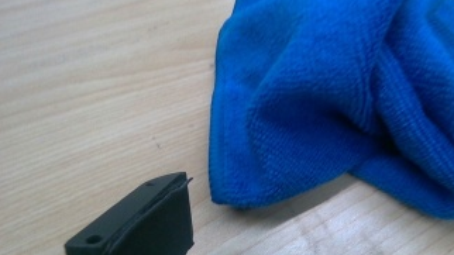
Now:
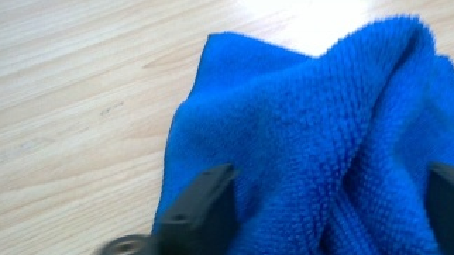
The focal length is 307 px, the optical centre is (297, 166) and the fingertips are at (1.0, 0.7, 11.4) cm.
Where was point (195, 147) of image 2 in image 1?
[247, 40]
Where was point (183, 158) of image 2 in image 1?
[236, 52]
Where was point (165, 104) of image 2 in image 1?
[208, 25]
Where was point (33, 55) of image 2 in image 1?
out of view
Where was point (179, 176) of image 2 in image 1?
[231, 69]
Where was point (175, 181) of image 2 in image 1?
[227, 72]
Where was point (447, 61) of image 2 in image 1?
out of view
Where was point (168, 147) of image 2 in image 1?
[220, 48]
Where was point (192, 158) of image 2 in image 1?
[243, 51]
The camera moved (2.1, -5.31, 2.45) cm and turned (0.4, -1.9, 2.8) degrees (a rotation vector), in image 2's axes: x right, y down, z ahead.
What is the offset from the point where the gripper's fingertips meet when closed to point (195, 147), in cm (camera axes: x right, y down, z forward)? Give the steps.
Same point in image 1: (247, 40)
Lens distortion: small
With the camera's turn undone = (247, 40) rotated by (-0.4, 1.9, -2.8) degrees = (252, 45)
Parallax in y = 45 - 147 = -102 px
Pixels from centre = 45 - 166 = -121 px
Depth = (focal length · move down - pixels from centre · move ahead) / parallax = (307 · (-5.31) - (-121) · 2.45) / (-102) = (-1630.17 - (-296.45)) / (-102) = -1333.72 / (-102) = 13.1 cm
Right of the camera = (x - centre x) · depth / focal length = (195 - 297) · 13.1 / 307 = -4.4 cm
Down from the camera = (y - centre y) · depth / focal length = (147 - 166) · 13.1 / 307 = -0.8 cm
Offset = (right, down, depth) - fingertips = (-4.4, -0.8, 13.1) - (1.0, 0.7, 11.4) = (-5.4, -1.5, 1.7) cm
Would the fingertips close on that exact spot? no
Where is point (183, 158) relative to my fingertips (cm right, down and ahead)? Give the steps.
Same point in image 1: (236, 52)
Lens distortion: small
With the camera's turn undone = (236, 52) rotated by (-0.4, 1.9, -2.8) degrees = (241, 58)
Parallax in y = 58 - 158 = -100 px
Pixels from centre = 58 - 166 = -108 px
Depth = (focal length · move down - pixels from centre · move ahead) / parallax = (307 · (-5.31) - (-108) · 2.45) / (-100) = (-1630.17 - (-264.6)) / (-100) = -1365.57 / (-100) = 13.7 cm
Right of the camera = (x - centre x) · depth / focal length = (183 - 297) · 13.7 / 307 = -5.1 cm
Down from the camera = (y - centre y) · depth / focal length = (158 - 166) · 13.7 / 307 = -0.4 cm
Offset = (right, down, depth) - fingertips = (-5.1, -0.4, 13.7) - (1.0, 0.7, 11.4) = (-6.1, -1.1, 2.3) cm
Would the fingertips close on that exact spot? no
